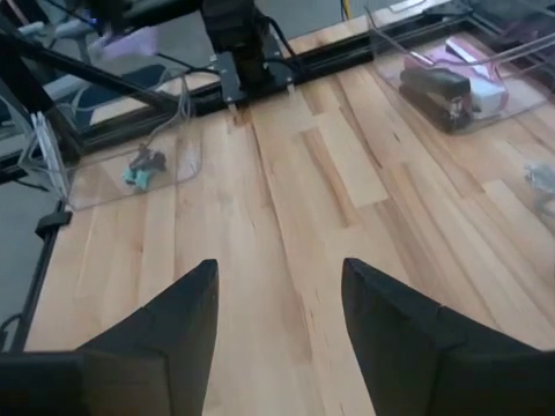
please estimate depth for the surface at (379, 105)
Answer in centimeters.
Somewhere near 58.0 centimeters.
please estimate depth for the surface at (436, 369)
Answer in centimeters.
Somewhere near 6.4 centimeters.
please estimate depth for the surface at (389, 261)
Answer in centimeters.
Somewhere near 40.2 centimeters.
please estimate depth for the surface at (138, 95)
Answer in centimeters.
Somewhere near 62.9 centimeters.
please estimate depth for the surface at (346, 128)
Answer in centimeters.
Somewhere near 56.2 centimeters.
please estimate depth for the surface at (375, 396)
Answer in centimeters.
Somewhere near 8.6 centimeters.
